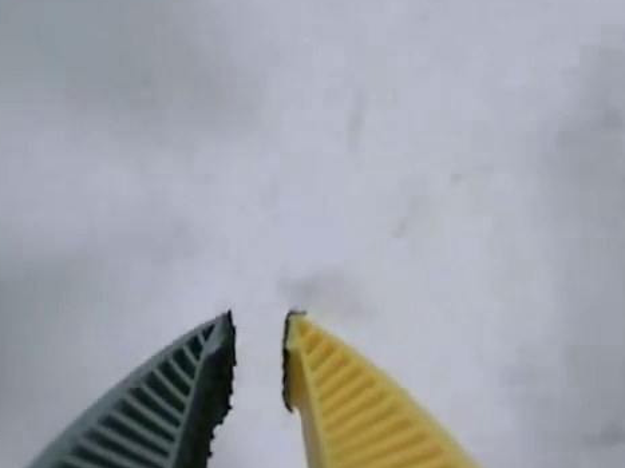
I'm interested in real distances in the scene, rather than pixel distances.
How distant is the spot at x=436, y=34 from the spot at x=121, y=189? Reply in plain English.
I'd say 0.097 m.

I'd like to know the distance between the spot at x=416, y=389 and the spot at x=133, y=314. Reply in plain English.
About 0.093 m apart.

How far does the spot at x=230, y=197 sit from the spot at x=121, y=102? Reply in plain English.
Just about 0.040 m.

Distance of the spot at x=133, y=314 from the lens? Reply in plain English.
The spot at x=133, y=314 sits about 0.181 m away.

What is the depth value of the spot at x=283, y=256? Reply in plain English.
About 0.179 m.

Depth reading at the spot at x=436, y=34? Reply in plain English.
0.164 m, roughly.

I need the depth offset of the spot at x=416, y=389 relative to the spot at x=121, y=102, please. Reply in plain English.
Around 0.031 m deeper.

